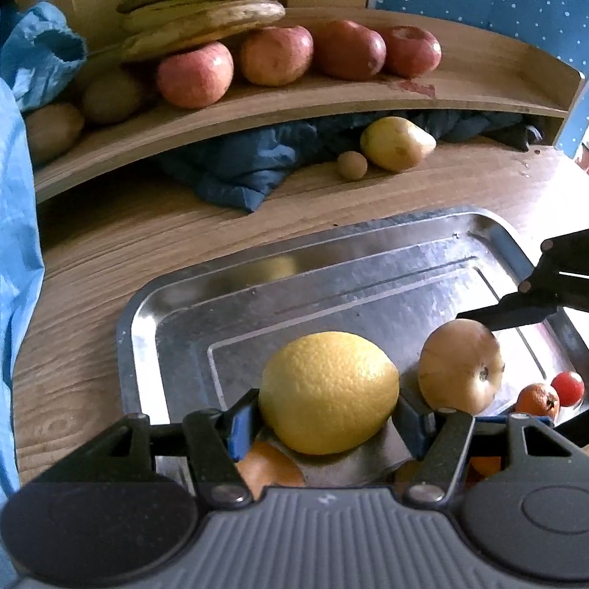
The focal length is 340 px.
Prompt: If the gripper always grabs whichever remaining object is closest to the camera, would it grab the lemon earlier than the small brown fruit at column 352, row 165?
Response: yes

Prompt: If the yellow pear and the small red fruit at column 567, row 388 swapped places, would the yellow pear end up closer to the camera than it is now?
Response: yes

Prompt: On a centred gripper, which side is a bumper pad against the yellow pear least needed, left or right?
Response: left

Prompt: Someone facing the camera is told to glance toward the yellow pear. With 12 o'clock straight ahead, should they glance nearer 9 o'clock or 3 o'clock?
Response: 9 o'clock

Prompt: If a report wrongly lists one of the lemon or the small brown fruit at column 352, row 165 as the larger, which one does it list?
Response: the small brown fruit

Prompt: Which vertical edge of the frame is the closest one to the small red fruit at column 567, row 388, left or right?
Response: right

